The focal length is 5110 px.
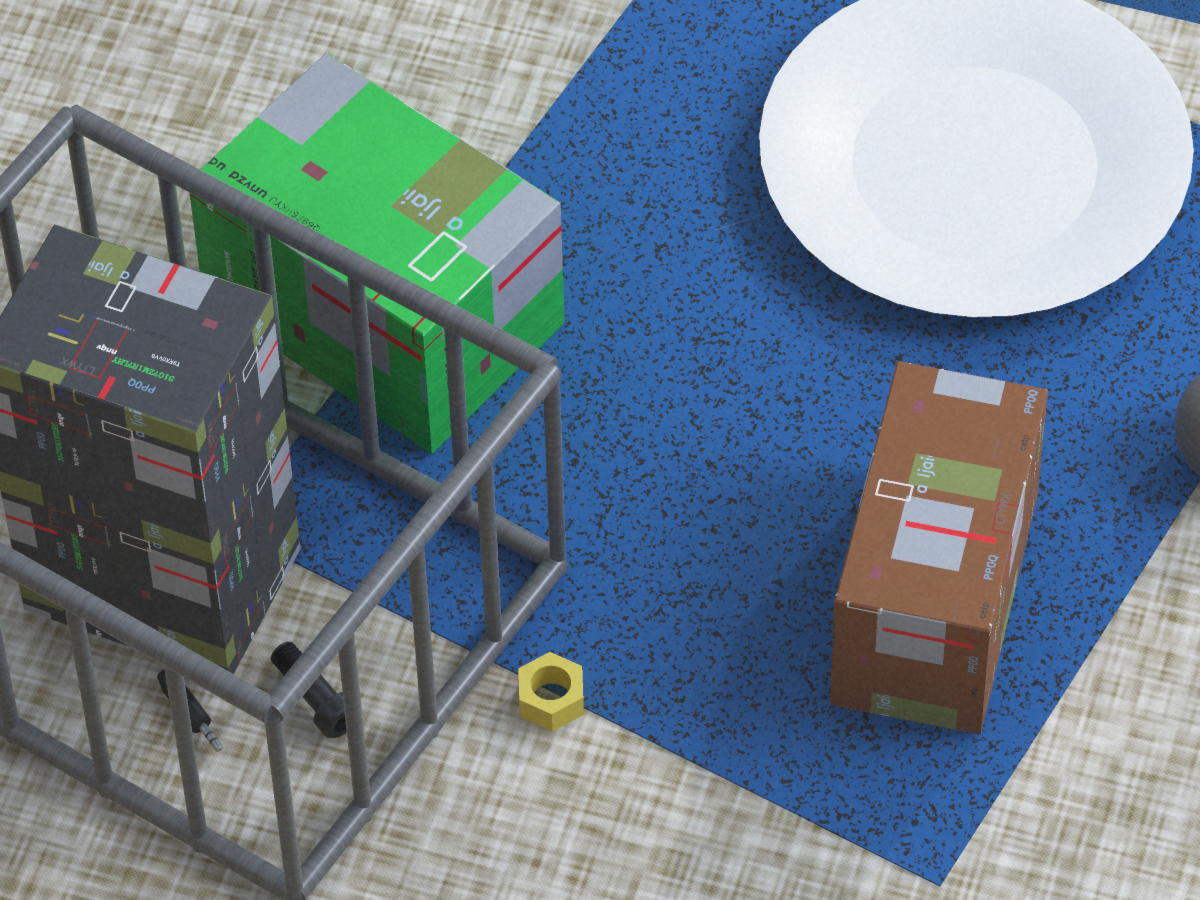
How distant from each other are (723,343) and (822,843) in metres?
0.247

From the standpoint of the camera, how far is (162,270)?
6.454 ft

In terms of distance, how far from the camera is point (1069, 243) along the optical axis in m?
2.181

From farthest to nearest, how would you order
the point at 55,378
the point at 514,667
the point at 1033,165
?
the point at 1033,165, the point at 514,667, the point at 55,378

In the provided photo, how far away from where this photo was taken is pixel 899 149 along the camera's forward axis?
221.5 cm

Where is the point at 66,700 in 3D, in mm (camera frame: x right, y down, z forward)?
(-216, 101, 2067)

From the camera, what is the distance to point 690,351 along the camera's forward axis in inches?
85.05

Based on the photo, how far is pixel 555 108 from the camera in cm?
223.6

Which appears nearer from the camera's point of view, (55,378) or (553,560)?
(55,378)

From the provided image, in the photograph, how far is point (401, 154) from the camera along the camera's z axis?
211.5cm

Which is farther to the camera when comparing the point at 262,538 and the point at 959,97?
the point at 959,97

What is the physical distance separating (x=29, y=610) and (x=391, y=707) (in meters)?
0.156

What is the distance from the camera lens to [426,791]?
2.040 m

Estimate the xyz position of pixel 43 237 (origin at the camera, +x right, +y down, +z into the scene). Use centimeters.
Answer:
(-24.0, -9.2, 220.1)

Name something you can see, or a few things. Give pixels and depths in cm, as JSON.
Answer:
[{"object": "nut", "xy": [551, 674], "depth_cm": 206.1}]

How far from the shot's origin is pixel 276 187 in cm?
210.6

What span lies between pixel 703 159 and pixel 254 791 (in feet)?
1.201

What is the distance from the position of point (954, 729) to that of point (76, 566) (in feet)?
1.174
